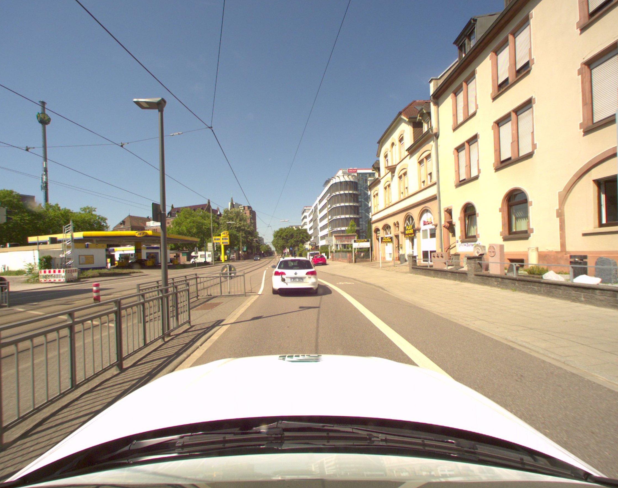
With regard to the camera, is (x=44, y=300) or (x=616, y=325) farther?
(x=44, y=300)

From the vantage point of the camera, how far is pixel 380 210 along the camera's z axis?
3023 centimetres

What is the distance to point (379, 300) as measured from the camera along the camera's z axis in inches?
336

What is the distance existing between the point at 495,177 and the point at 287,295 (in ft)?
37.7

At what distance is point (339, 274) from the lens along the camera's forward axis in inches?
744

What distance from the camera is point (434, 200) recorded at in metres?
18.7

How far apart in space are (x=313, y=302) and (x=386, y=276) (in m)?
8.38

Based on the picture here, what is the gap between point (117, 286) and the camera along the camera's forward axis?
52.1ft

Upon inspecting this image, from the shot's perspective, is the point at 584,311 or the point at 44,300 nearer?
the point at 584,311

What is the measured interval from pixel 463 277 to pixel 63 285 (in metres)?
25.6

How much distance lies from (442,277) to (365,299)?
19.3ft

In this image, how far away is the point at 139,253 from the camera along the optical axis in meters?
52.2

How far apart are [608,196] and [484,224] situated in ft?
24.9

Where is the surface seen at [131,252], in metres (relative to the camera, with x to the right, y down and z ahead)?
(-42.78, 2.02, 62.16)

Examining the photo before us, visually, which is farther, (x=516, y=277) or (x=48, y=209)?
(x=48, y=209)

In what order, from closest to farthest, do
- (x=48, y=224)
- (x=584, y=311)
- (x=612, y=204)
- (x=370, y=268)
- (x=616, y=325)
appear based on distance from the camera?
(x=616, y=325) < (x=584, y=311) < (x=612, y=204) < (x=370, y=268) < (x=48, y=224)

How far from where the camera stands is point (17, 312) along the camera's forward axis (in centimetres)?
843

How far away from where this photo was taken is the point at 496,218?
13.5 meters

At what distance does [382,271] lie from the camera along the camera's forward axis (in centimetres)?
1857

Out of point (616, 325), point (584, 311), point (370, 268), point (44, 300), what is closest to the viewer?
point (616, 325)

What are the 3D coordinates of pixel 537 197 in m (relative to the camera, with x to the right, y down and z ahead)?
(9.06, -1.82, 11.15)

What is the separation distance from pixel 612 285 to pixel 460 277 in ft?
17.3

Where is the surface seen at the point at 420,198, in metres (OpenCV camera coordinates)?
(8.43, -3.40, 20.86)
